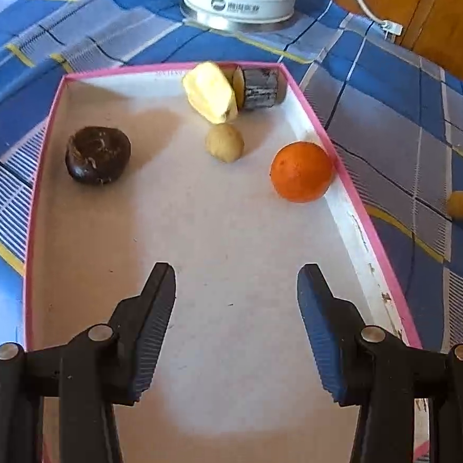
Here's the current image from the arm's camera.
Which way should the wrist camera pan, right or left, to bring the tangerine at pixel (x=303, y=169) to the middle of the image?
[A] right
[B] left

A

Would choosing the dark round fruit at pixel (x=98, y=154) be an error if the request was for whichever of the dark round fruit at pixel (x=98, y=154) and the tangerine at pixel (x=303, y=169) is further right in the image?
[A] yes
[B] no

A

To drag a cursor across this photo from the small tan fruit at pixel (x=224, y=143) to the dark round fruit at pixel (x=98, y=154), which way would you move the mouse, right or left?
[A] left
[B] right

A

